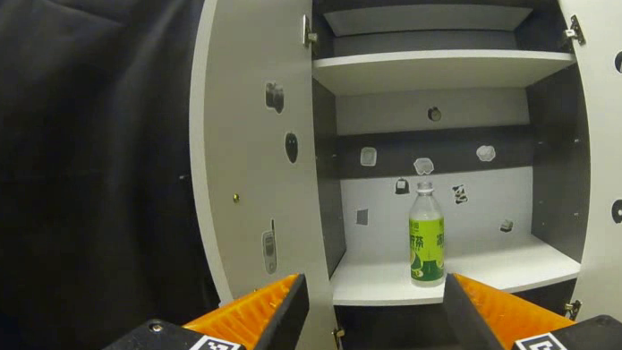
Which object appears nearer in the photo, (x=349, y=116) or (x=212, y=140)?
(x=212, y=140)

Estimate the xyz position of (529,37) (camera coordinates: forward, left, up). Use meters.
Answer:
(0.428, -0.473, 0.351)

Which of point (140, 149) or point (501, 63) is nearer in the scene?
point (501, 63)

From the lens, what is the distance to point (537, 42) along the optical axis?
0.40m

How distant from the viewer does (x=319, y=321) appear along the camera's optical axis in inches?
14.34

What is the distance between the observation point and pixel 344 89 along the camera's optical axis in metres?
0.59

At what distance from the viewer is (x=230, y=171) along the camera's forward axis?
0.21 metres

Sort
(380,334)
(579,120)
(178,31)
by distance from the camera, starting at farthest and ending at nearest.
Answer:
(178,31) > (380,334) > (579,120)

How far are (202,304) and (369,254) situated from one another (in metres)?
0.54

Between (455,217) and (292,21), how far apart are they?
22.99 inches

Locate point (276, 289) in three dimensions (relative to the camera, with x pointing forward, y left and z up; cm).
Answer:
(14.2, 2.1, -6.9)

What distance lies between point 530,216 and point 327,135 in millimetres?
560

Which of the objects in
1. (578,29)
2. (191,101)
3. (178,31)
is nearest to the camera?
(191,101)

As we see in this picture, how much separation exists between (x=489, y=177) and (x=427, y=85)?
0.957 feet

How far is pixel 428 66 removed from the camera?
42.4 centimetres

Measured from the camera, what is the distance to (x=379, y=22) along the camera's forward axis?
539 millimetres

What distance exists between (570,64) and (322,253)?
56.6 cm

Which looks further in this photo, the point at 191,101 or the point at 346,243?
the point at 346,243

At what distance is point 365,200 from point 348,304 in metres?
0.30

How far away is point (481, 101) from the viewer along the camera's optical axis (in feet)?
1.85

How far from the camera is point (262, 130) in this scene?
268 mm

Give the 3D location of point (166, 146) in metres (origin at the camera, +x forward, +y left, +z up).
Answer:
(0.675, 0.379, 0.074)

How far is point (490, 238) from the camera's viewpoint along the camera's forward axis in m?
0.60
